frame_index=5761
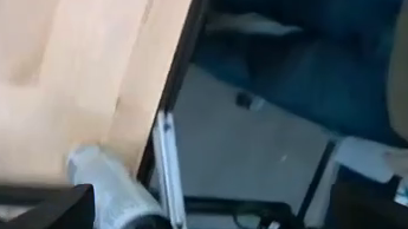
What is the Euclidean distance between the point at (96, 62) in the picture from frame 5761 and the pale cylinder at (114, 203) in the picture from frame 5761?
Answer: Roughly 16.1 centimetres in a straight line.
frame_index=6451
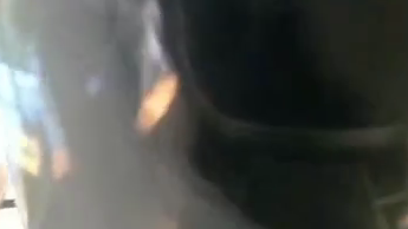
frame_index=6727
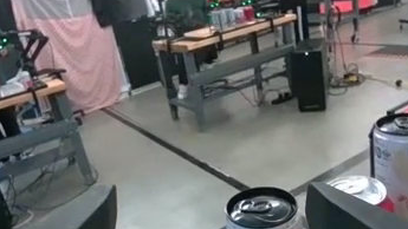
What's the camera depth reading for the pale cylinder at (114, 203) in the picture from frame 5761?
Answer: About 31.7 centimetres from the camera.
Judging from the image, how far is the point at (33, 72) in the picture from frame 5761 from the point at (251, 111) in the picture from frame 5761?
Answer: Roughly 131.4 centimetres in a straight line.
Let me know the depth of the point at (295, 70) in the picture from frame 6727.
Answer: Around 354.9 centimetres.
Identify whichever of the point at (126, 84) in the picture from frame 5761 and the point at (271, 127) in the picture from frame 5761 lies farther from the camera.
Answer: The point at (271, 127) in the picture from frame 5761 is more distant.
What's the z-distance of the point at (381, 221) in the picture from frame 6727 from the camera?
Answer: Looks like 8.0 centimetres.
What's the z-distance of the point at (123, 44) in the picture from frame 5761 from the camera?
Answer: 41.2 centimetres from the camera.
